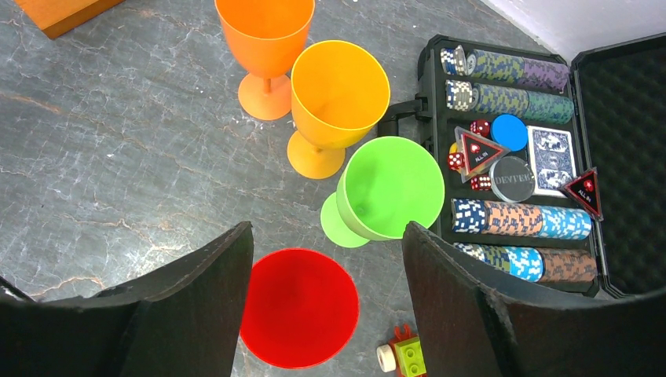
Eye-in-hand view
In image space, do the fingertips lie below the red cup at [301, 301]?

no

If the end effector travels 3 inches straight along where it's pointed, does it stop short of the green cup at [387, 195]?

yes

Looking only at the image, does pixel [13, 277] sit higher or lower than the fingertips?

lower

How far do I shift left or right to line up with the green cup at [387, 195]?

right by 2.2 inches

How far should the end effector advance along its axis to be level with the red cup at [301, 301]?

0.6 inches

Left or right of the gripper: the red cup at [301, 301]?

left

